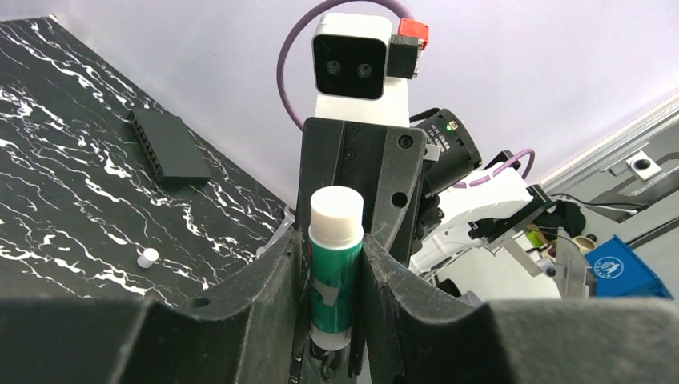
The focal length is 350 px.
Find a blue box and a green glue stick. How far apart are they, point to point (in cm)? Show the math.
Blue box: pixel (625, 279), depth ≈ 209.1 cm
Green glue stick: pixel (335, 228), depth ≈ 11.2 cm
Offset in the image plane ≈ 185.8 cm
Depth offset = 209.1 - 11.2 = 197.9 cm
Straight-line distance = sqrt(offset in the image plane^2 + depth offset^2) = sqrt(185.8^2 + 197.9^2) = 271.5 cm
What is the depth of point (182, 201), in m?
0.608
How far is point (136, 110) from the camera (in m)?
0.630
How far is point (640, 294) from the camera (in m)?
2.086
